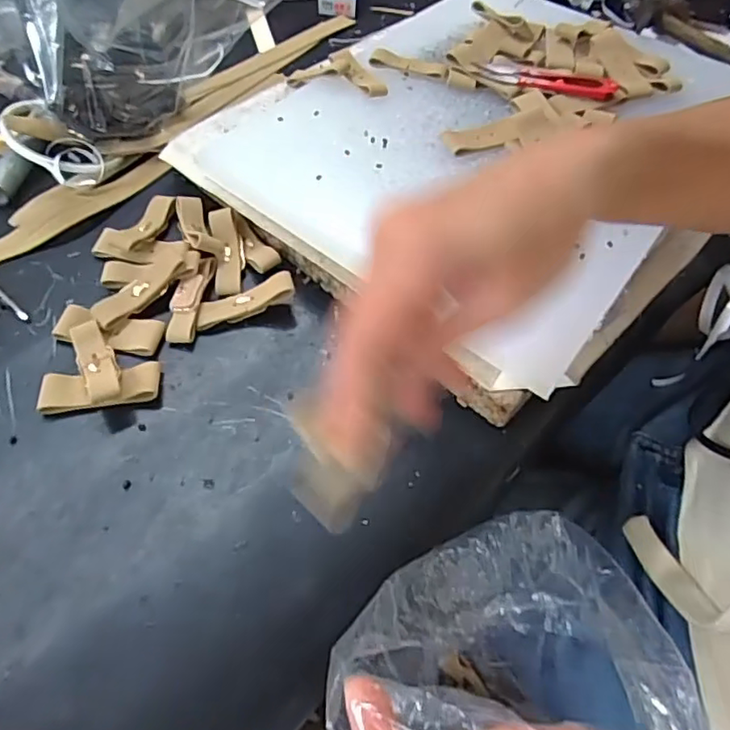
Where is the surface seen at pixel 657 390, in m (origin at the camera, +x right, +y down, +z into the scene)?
(0.232, 0.014, 0.487)

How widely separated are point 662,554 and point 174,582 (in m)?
0.277

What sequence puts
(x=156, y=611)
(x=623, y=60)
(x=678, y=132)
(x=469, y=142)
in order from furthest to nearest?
1. (x=623, y=60)
2. (x=469, y=142)
3. (x=156, y=611)
4. (x=678, y=132)

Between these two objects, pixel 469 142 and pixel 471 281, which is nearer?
pixel 471 281

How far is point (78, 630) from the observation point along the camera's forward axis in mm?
257

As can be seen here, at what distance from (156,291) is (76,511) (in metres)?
0.124

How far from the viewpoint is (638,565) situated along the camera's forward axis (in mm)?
384

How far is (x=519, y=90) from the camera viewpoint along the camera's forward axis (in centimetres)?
39.4

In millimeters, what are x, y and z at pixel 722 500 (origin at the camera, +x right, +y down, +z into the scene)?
(199, 70, 353)

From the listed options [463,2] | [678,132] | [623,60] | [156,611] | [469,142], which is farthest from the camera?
[463,2]

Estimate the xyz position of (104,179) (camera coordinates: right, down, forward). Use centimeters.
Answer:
(-18.7, -13.5, 39.2)

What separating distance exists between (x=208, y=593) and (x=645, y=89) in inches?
17.06

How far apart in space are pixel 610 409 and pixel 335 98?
331 mm

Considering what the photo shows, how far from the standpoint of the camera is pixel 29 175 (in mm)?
380

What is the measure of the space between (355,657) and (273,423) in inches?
4.47

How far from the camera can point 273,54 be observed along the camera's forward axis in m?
0.499

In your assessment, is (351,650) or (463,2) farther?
(463,2)

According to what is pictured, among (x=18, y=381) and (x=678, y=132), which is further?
(x=18, y=381)

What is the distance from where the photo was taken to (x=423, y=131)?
38.0 centimetres

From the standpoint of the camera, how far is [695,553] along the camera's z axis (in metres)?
0.360

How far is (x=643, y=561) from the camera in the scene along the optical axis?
376 millimetres

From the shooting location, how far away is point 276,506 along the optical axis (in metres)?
0.290

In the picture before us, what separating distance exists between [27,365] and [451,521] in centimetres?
24.5
